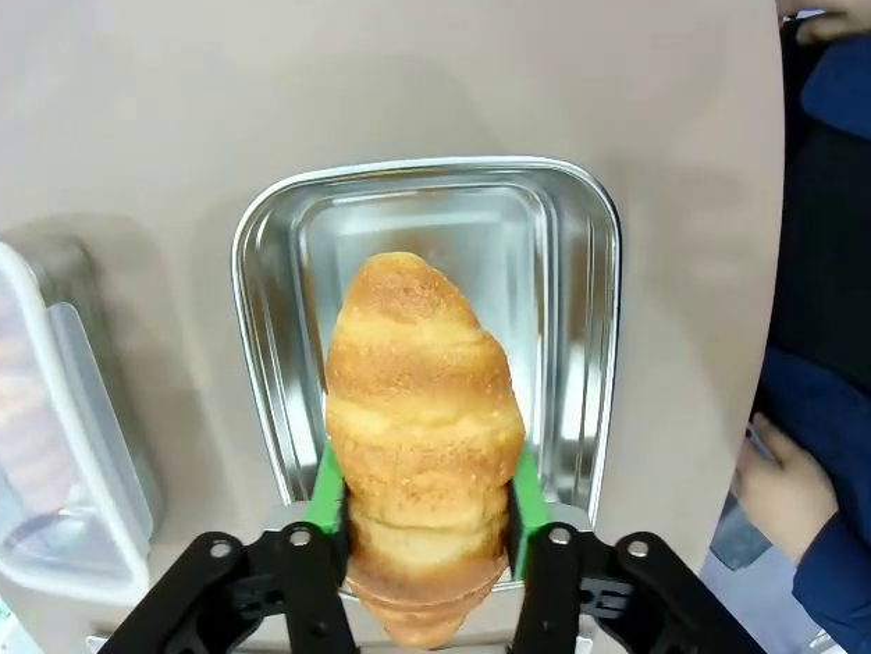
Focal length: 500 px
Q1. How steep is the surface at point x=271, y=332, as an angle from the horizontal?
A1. approximately 76°

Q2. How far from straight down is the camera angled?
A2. approximately 20°

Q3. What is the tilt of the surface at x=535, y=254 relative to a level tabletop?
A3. approximately 22°

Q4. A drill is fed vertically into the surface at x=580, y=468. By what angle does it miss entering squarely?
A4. approximately 80°

